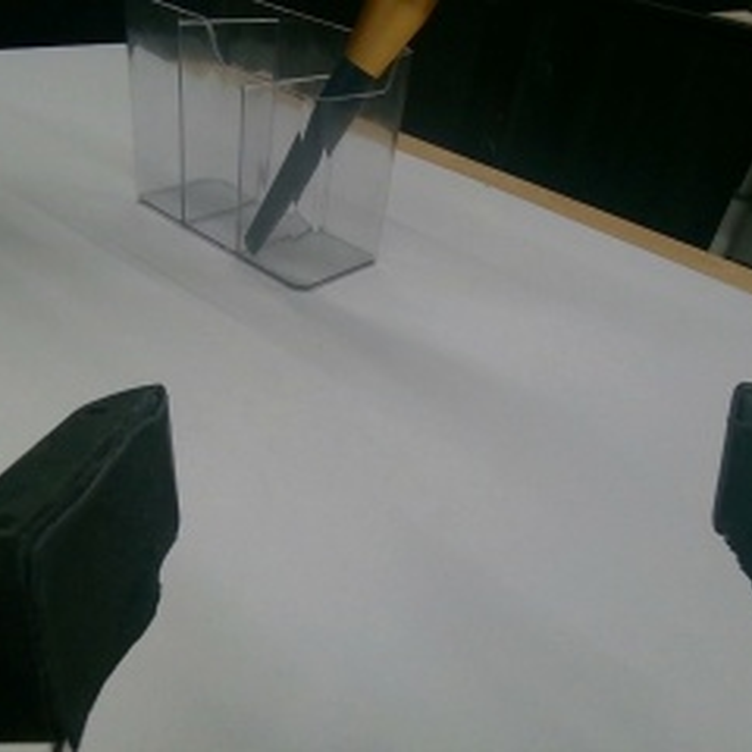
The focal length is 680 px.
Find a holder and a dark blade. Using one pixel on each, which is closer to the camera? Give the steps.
Holder: at (239, 45), depth ≈ 30.9 cm
Dark blade: at (346, 86), depth ≈ 28.0 cm
Depths: 28.0 < 30.9
Closer to the camera: dark blade
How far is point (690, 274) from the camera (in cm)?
39.8
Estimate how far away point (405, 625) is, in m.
0.18
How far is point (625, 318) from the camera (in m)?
0.34
